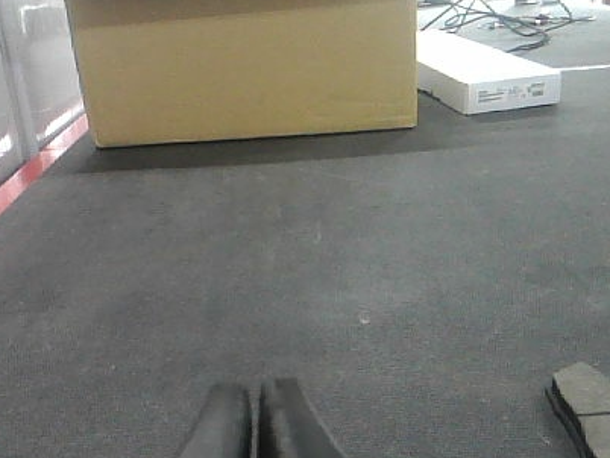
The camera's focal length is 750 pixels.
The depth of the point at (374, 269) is 24.4in.
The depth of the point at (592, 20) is 77.0in.
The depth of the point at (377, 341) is 19.9in.
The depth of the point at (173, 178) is 35.8in.
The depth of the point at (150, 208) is 31.8in.
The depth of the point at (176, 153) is 40.1in.
